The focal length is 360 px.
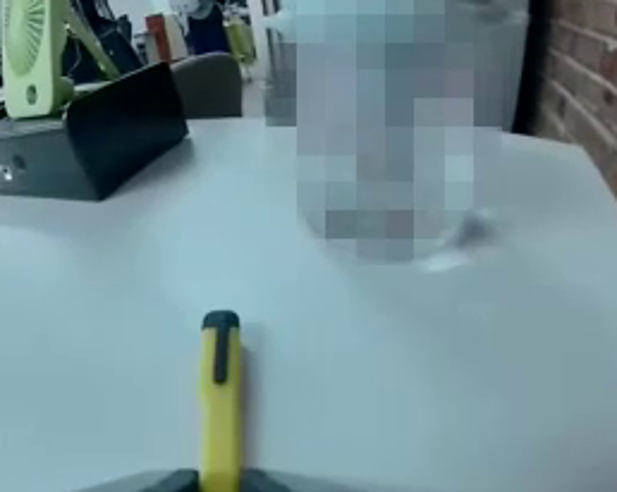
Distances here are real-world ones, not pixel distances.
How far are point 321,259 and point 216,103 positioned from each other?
502 mm

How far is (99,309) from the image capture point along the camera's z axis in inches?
6.53

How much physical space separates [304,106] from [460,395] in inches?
5.25

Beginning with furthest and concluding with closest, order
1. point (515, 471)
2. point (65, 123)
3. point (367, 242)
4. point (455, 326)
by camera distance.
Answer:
point (65, 123) > point (367, 242) > point (455, 326) > point (515, 471)

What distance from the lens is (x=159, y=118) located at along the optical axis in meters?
0.320

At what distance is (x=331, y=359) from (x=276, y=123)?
0.296 meters

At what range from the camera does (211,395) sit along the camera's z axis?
0.388 ft

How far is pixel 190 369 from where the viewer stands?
0.448ft

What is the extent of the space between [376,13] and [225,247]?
0.452 ft

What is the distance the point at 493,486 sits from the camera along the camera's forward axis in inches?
3.92

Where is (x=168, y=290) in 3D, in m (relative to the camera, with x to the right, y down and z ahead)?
(-0.072, 0.022, 0.176)

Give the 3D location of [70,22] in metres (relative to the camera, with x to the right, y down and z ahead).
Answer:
(-0.191, -0.201, 0.247)

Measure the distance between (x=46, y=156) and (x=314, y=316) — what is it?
260 millimetres

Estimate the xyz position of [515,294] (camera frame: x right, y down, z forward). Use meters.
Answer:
(0.099, 0.021, 0.167)

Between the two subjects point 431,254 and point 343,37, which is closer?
point 343,37

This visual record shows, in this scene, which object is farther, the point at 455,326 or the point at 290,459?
the point at 455,326

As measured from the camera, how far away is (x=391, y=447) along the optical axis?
0.111m

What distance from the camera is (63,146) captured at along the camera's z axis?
0.238 meters

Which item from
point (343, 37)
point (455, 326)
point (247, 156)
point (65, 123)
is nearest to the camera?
point (343, 37)

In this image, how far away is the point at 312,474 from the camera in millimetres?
104

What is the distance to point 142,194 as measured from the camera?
0.269 metres

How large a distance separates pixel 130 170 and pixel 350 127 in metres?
0.224

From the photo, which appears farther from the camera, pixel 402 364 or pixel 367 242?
pixel 367 242
